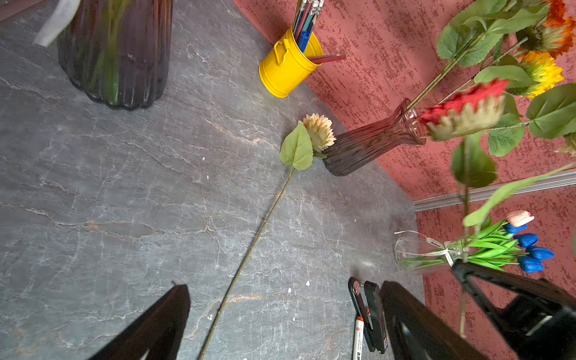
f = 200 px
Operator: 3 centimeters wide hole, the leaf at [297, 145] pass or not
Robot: No.
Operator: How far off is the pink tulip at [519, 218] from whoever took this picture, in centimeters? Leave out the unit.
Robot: 49.6
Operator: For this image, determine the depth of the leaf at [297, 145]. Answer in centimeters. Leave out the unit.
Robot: 43.0
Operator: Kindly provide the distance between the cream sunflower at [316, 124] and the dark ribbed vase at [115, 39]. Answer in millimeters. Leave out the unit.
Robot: 353
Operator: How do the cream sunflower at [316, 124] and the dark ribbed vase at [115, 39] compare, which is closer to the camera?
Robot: dark ribbed vase
